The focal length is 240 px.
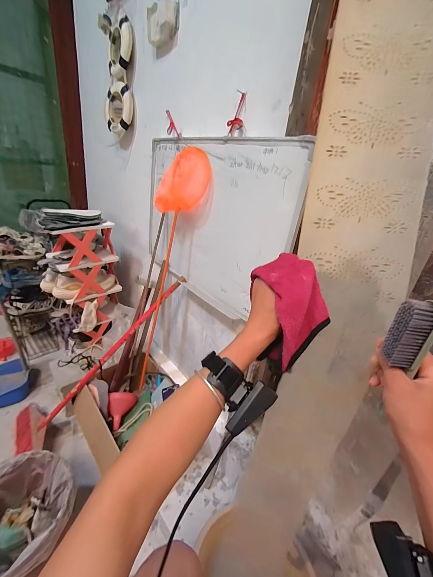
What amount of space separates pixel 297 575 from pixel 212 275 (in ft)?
2.790

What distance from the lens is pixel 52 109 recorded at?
206.8 centimetres

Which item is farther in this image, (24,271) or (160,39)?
(24,271)

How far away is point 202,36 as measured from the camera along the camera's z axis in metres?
0.704

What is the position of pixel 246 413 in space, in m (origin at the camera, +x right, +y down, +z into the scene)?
(0.036, 0.151, 0.293)

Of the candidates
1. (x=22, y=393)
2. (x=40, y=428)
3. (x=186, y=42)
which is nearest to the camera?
(x=186, y=42)

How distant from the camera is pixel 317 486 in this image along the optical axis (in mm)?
741

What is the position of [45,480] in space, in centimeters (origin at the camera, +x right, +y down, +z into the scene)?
(-50.8, 57.2, 71.7)

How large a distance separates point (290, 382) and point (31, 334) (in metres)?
1.528

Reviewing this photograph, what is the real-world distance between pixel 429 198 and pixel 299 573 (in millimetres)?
941

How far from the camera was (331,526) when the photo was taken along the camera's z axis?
68.5 cm

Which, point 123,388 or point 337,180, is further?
point 123,388

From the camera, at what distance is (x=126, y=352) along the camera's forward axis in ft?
3.502

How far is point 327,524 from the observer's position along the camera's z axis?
688mm

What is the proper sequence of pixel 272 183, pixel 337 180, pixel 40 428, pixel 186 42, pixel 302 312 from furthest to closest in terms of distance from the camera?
pixel 40 428 > pixel 186 42 > pixel 272 183 > pixel 337 180 > pixel 302 312

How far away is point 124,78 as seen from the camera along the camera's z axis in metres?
0.998

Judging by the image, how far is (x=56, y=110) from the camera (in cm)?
206.1

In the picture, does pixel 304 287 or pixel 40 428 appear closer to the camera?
pixel 304 287

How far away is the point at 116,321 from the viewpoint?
1203mm

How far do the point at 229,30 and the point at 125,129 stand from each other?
0.621 meters

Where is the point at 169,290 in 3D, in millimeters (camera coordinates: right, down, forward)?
(-179, 10, 935)

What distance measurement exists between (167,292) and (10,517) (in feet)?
2.545

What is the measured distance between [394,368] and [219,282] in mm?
573
